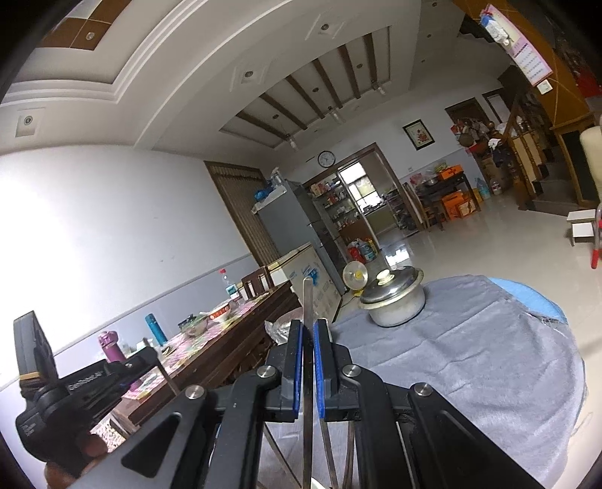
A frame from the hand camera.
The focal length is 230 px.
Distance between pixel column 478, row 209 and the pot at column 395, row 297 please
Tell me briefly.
Best guess: 3.91 metres.
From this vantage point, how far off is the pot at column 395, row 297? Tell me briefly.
0.57 metres, roughly.
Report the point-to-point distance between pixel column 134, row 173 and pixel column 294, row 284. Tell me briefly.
Around 1.92 metres.
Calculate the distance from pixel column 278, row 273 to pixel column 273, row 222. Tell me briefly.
Roughly 1.50 metres in a straight line.
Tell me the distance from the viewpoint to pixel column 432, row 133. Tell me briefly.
3.62 metres.
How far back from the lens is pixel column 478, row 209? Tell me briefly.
Looks like 3.10 metres.
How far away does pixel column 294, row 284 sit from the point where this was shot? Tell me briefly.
2.05 metres or so.
